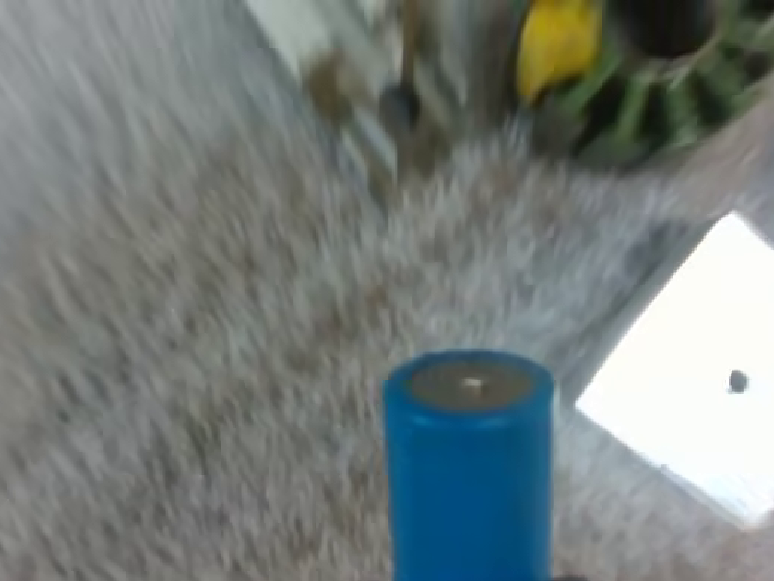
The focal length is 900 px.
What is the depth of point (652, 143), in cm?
14.0
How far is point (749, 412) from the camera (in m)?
0.16
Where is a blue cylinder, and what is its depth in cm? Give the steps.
Location: (468, 415)
Edge pixels: (391, 529), (550, 531)
Span in pixels = sqrt((550 - 391)^2 + (531 - 529)^2) = 159 px
True span: about 1.4 cm
Depth = focal length * true span / span in pixels = 900 * 1.4 / 159 = 7.9 cm
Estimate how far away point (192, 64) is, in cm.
17.7
